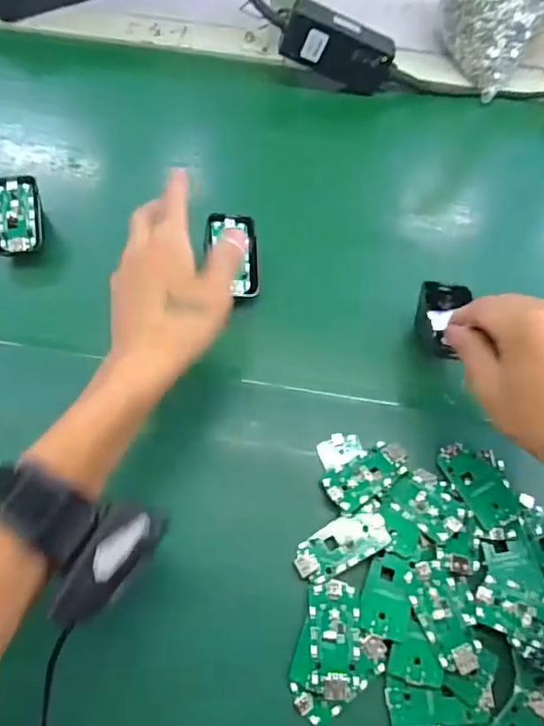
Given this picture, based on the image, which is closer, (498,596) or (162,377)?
(162,377)

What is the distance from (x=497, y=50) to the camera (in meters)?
0.563

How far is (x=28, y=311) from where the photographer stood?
571mm

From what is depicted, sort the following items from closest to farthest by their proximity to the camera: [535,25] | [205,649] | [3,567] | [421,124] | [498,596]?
[3,567] → [498,596] → [205,649] → [535,25] → [421,124]

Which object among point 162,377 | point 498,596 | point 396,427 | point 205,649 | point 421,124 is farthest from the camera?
point 421,124

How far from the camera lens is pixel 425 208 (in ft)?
2.331

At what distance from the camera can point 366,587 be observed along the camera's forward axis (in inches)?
13.44

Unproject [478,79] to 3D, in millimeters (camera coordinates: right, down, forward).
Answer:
(230, -315, 579)

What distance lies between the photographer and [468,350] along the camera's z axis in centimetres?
34.8

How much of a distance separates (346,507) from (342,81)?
46.2cm

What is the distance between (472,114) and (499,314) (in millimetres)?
426

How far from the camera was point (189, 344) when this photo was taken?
0.312 meters

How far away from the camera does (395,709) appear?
316 millimetres

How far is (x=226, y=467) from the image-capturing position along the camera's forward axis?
1.405 ft

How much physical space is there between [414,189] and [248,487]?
1.566 ft

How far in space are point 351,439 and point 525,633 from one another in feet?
0.533

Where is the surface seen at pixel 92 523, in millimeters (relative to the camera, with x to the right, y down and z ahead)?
(-97, 86, 280)

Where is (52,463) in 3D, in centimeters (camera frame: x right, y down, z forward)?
(-11.5, 5.3, 27.3)

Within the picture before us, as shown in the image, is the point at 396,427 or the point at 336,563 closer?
the point at 336,563

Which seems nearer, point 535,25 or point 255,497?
point 255,497

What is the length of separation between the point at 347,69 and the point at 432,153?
17.2 centimetres

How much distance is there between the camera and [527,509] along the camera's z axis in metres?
0.370

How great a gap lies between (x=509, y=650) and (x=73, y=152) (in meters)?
0.569
